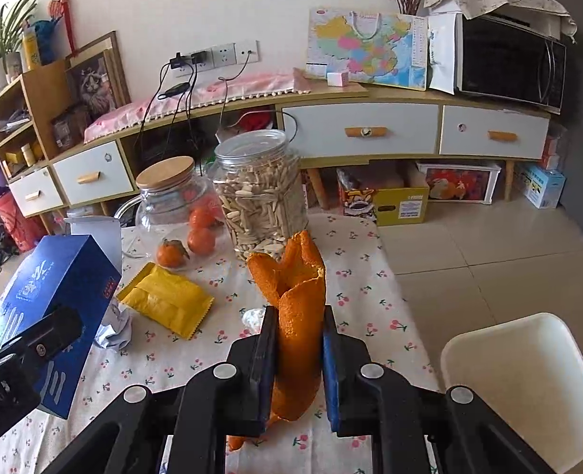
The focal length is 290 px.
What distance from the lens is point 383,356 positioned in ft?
0.852

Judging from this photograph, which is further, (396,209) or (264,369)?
(396,209)

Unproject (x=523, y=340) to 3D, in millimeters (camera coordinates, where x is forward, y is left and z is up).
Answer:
(306, -334, -148)

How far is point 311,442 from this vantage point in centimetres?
19.8

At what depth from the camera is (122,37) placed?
838 millimetres

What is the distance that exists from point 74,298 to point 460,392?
0.593 feet

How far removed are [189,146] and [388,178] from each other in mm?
704

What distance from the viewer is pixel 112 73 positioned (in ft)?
2.978

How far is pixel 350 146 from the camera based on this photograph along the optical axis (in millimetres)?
850

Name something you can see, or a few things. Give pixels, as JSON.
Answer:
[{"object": "white plastic chair", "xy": [534, 390]}]

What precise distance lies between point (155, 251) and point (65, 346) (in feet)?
0.948

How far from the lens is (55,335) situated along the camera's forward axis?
10.3 cm

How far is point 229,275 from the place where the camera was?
1.204 feet

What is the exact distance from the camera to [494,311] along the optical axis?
602mm

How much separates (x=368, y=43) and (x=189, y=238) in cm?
88.6

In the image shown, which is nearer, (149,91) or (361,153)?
(361,153)

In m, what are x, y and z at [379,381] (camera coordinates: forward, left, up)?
(0.072, -0.024, -0.040)

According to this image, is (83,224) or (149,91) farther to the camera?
(149,91)
